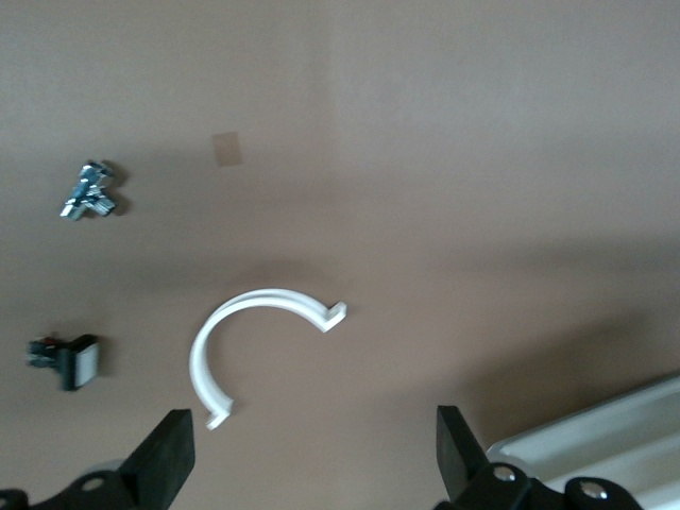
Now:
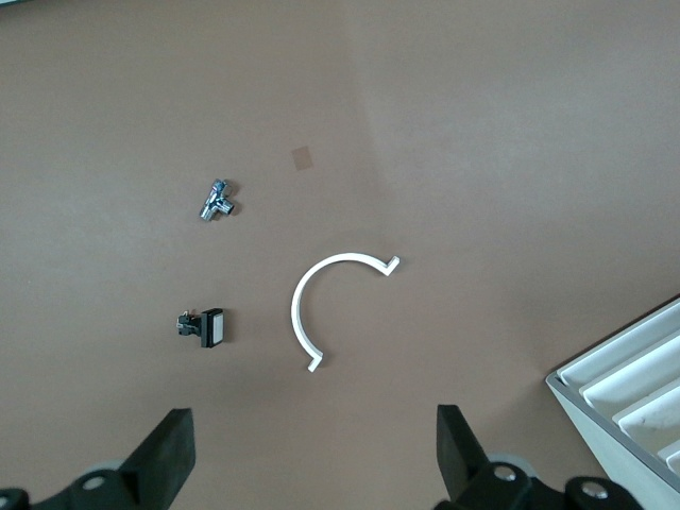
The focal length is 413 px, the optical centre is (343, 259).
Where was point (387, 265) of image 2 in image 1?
[329, 310]
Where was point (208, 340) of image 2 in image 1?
[71, 382]
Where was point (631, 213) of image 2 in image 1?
[632, 287]
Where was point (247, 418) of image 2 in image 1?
hidden
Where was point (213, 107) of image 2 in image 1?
[83, 38]
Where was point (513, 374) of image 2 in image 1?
hidden
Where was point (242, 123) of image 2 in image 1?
[135, 76]
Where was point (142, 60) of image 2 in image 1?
out of view
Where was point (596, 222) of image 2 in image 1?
[591, 292]
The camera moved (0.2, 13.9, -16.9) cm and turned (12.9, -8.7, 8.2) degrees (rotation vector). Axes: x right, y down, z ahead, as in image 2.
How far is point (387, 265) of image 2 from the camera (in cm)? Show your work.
Match in image 1: (329, 310)
Lens distortion: small
With the camera's turn undone = (329, 310) rotated by (-12.9, 8.7, -8.2) degrees = (408, 406)
Disparity in y = 406 - 265 = 141 px
Pixels from centre = 406 - 259 = 147 px
Depth = (focal length · move down - pixels from centre · move ahead) / disparity = (413 · 13.9 - 147 · (-16.9)) / 141 = (5740.7 - (-2484.3)) / 141 = 8225 / 141 = 58.3 cm
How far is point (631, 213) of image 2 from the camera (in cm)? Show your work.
Match in image 1: (632, 287)
Lens distortion: small
With the camera's turn undone = (632, 287) rotated by (-12.9, 8.7, -8.2) degrees = (758, 339)
Disparity in x = 758 - 631 = 127 px
Pixels from centre = 758 - 343 = 415 px
Depth = (focal length · move right - pixels from centre · move ahead) / disparity = (413 · 0.2 - 415 · (-16.9)) / 127 = (82.6 - (-7013.5)) / 127 = 7096.1 / 127 = 55.9 cm
